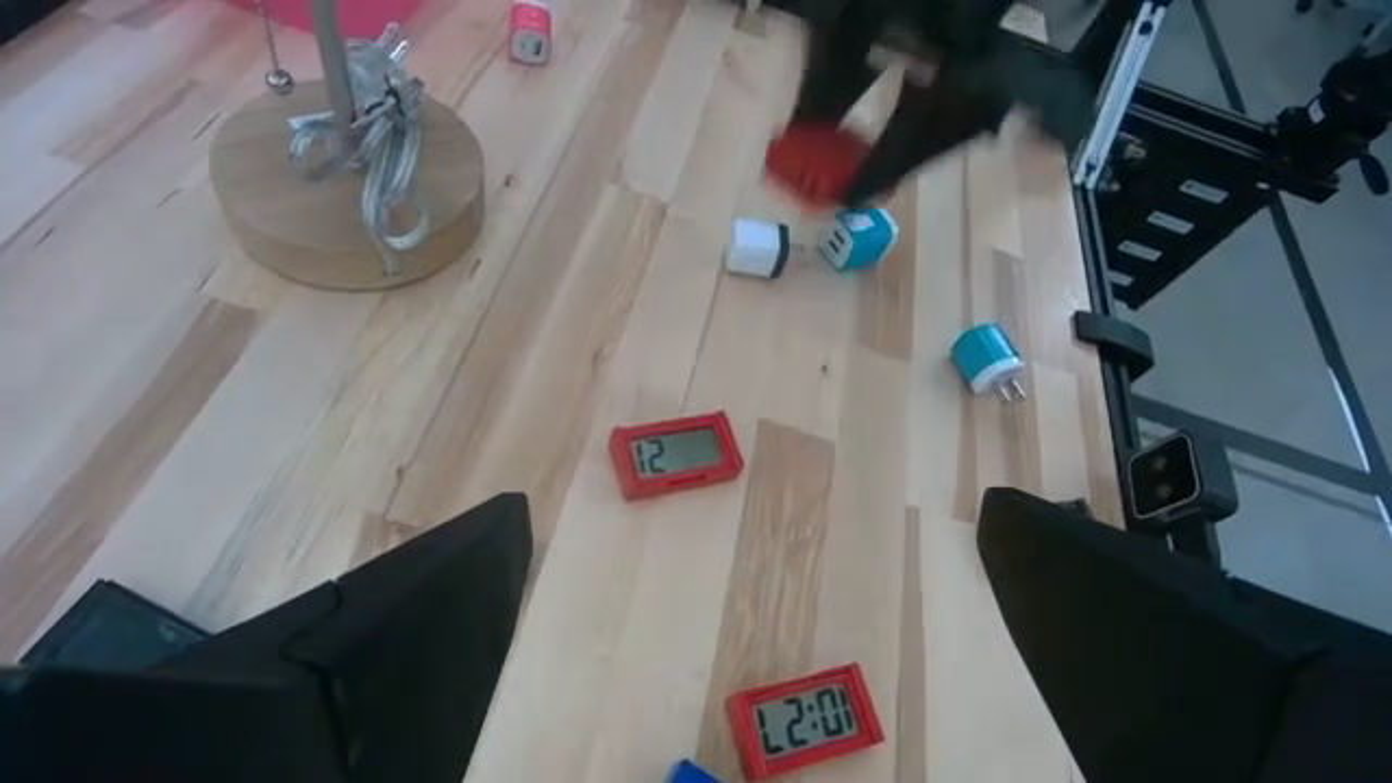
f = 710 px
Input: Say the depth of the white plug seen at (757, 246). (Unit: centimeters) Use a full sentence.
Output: Seen from the camera, the white plug seen at (757, 246) lies at a depth of 44.3 centimeters.
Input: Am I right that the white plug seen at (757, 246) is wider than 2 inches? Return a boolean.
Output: False
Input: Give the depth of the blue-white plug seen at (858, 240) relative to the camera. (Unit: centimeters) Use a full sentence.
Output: The camera sees the blue-white plug seen at (858, 240) at a depth of 46.5 centimeters.
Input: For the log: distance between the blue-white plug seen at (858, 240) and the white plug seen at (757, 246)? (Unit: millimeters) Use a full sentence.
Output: As the crow flies, the blue-white plug seen at (858, 240) to the white plug seen at (757, 246) is 72 millimeters.
